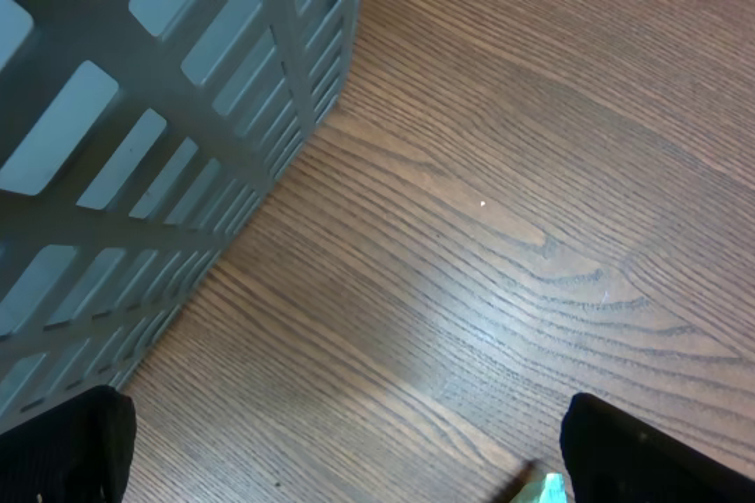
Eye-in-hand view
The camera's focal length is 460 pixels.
Check the distance from my fingertips to the grey slatted basket at (106, 120).
Answer:
82 mm
